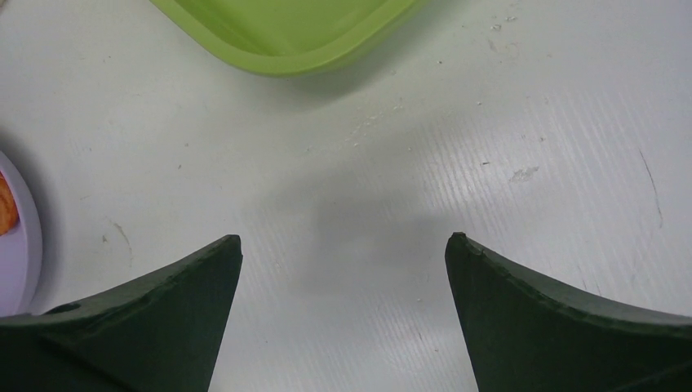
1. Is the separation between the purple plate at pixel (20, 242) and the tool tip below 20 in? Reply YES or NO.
YES.
